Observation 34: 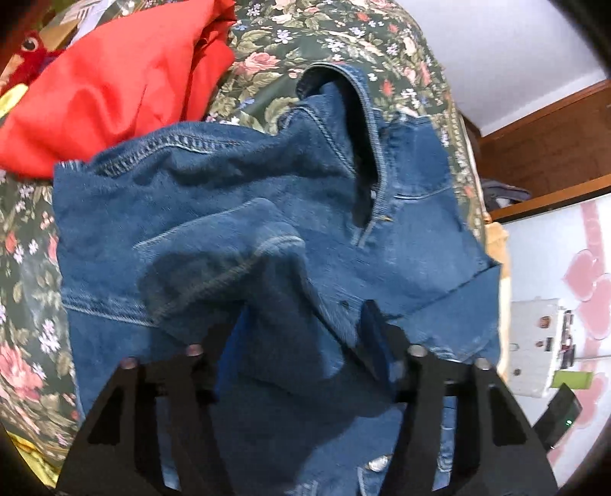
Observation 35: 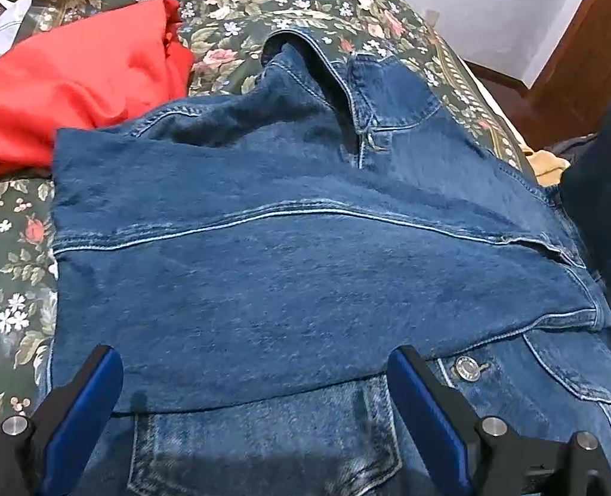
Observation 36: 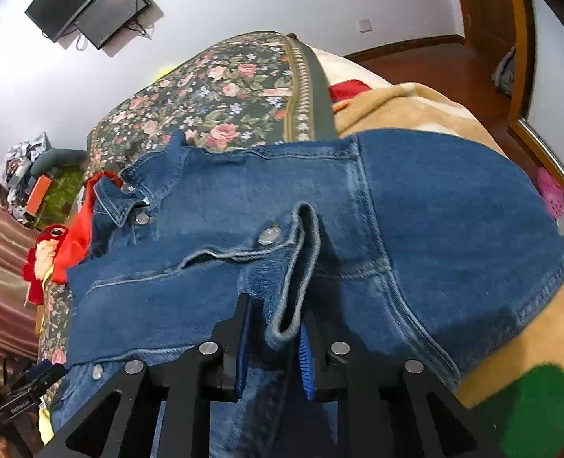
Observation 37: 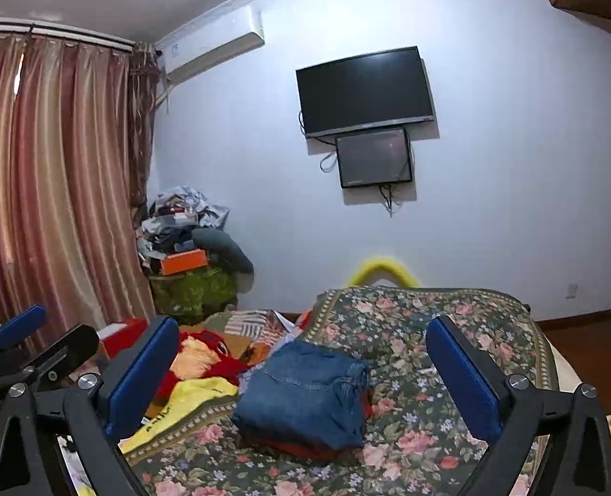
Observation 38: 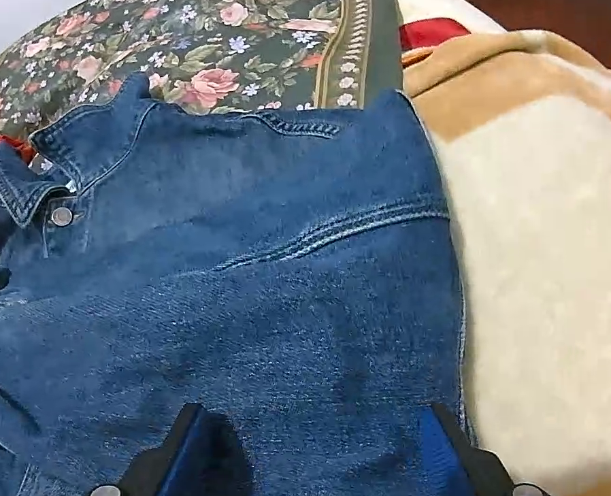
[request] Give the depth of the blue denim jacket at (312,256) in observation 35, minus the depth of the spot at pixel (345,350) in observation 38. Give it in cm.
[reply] 7.0 cm
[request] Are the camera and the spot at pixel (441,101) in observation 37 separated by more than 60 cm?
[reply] yep
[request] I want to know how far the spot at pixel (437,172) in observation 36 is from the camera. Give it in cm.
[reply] 15.5 cm
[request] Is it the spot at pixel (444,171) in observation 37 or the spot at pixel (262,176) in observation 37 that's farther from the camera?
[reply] the spot at pixel (262,176) in observation 37
